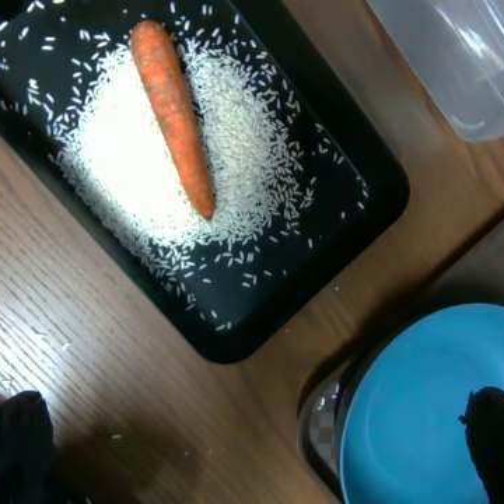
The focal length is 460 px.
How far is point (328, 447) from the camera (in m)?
0.349
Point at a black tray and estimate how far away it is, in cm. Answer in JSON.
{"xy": [366, 179], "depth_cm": 34.2}
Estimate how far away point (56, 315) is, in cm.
29.9
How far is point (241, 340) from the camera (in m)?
0.324
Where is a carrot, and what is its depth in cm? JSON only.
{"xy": [154, 51], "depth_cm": 28.0}
